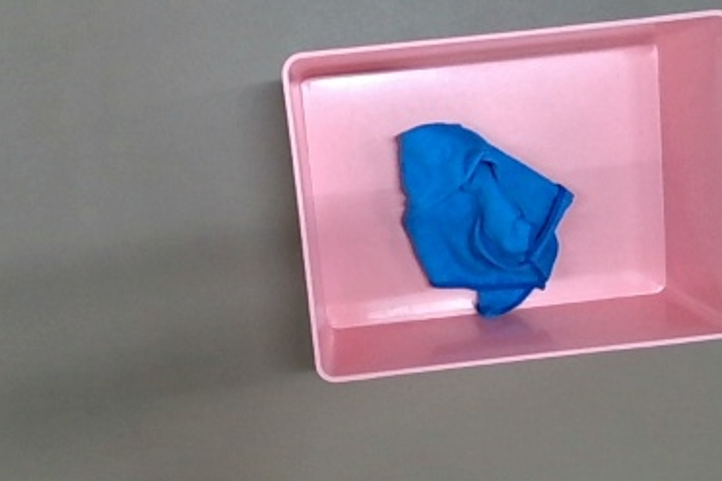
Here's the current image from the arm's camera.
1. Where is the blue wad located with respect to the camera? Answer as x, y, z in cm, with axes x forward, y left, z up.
[62.1, -12.6, 0.5]
